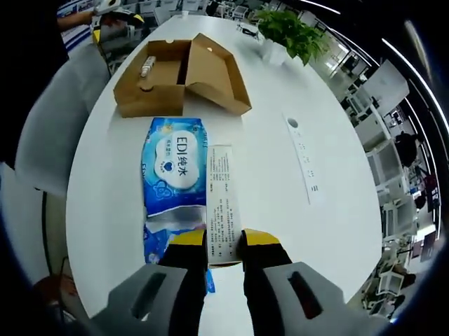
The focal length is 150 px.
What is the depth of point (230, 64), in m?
0.415
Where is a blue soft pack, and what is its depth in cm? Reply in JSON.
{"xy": [172, 171], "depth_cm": 22.6}
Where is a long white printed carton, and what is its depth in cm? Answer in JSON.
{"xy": [223, 199], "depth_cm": 12.3}
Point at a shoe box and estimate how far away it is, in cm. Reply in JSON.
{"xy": [179, 77], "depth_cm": 37.5}
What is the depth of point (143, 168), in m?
0.221
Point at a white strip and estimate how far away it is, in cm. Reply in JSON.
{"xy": [303, 161], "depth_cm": 36.1}
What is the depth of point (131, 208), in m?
0.219
